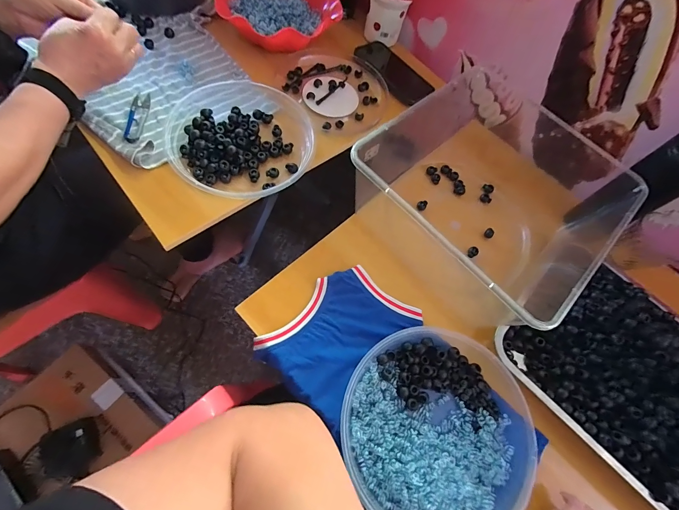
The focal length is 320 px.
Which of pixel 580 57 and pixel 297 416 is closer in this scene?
pixel 297 416

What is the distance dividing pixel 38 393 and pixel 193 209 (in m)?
0.630

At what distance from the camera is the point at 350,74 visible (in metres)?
0.617

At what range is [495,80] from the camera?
0.633 metres

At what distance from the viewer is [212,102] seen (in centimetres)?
52.0

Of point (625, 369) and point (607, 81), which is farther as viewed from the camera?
point (607, 81)

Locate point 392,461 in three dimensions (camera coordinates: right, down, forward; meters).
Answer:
(0.061, 0.239, 0.365)

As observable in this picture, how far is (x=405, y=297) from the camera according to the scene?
0.479 meters

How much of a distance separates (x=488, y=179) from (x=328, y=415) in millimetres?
487

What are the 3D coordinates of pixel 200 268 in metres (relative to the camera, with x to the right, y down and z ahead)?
(-0.380, 0.037, 0.863)

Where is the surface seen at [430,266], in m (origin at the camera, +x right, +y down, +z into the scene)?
(0.137, 0.018, 0.475)

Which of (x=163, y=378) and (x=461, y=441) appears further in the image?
(x=163, y=378)

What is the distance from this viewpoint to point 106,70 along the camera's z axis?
420mm

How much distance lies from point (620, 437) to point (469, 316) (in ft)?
0.718

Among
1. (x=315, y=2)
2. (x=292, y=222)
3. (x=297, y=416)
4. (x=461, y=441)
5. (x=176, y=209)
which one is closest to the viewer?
(x=297, y=416)

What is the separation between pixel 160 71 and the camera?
1.802 feet

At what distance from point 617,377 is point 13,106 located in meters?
0.805

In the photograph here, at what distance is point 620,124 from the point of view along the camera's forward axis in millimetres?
529

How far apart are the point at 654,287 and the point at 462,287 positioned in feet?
1.640

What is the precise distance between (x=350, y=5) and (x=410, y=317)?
72.4cm

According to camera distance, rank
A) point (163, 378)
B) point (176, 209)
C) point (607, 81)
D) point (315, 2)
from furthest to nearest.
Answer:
1. point (163, 378)
2. point (315, 2)
3. point (607, 81)
4. point (176, 209)

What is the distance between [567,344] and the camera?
1.440 feet

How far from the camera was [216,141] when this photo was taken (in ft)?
1.520
